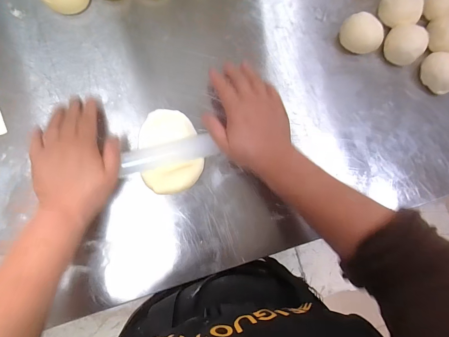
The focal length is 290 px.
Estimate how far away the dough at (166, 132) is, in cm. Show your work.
Edge pixels: (168, 109), (168, 194)
Actual size ≈ 11.7 cm
Apparent size = 194 − 109 = 85 px
Depth = focal length × actual size / apparent size = 290 × 11.7 / 85 = 39.9 cm
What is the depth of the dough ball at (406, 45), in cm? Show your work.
Edge pixels: (383, 45), (428, 45)
Actual size ≈ 7.0 cm
Apparent size = 428 − 383 = 45 px
Depth = focal length × actual size / apparent size = 290 × 7.0 / 45 = 45.1 cm
